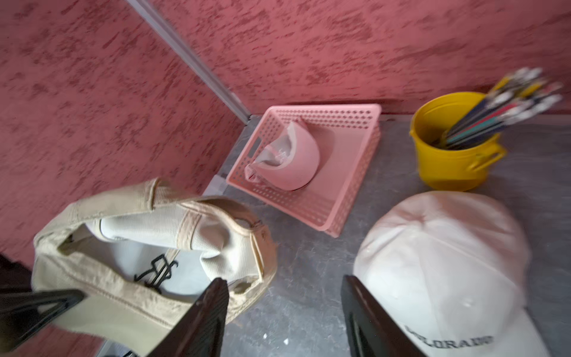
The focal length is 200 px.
end effector tip to the white cap lettered COLORADO seen at 442,263 distance: 20.2 cm.
